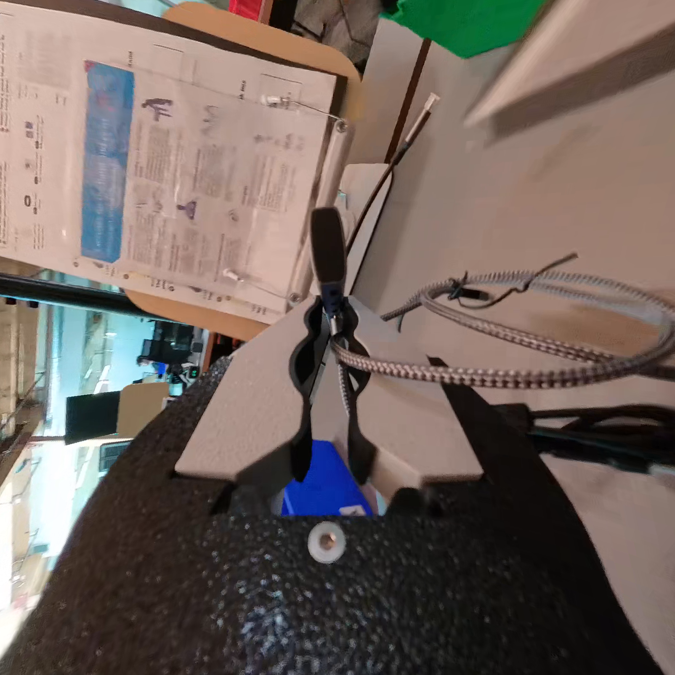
(1) camera to point column 280, row 244 longer than camera to point column 224, row 555?
Solution: Yes
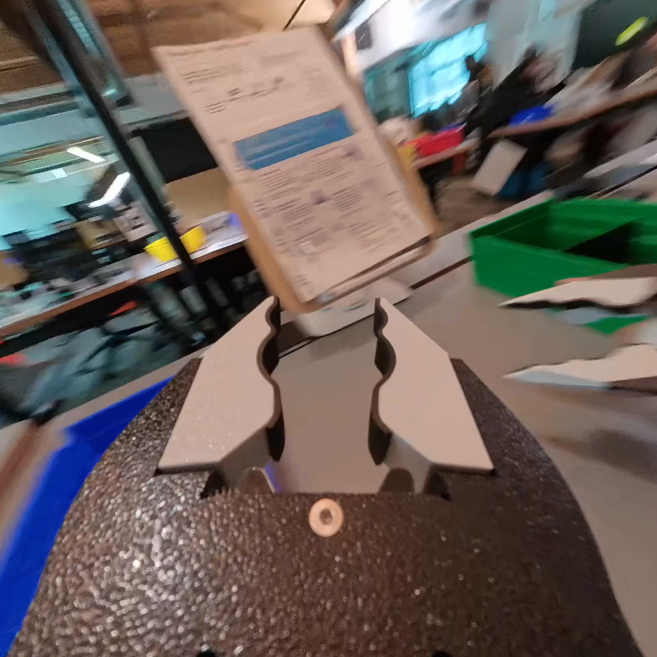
(2) camera to point column 471, row 205 longer than camera to point column 35, row 5?
Solution: Yes
